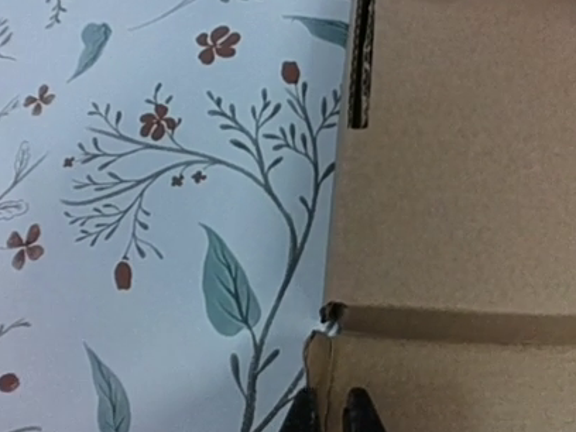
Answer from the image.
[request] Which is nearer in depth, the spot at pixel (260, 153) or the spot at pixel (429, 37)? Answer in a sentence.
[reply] The spot at pixel (429, 37) is closest.
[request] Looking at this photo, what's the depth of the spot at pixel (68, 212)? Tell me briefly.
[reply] Depth: 13.9 cm.
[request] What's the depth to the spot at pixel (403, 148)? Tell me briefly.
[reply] Looks like 10.8 cm.
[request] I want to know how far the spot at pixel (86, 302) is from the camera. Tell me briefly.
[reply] About 12.9 cm from the camera.
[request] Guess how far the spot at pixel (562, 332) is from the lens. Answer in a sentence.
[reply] It's 10.2 cm away.
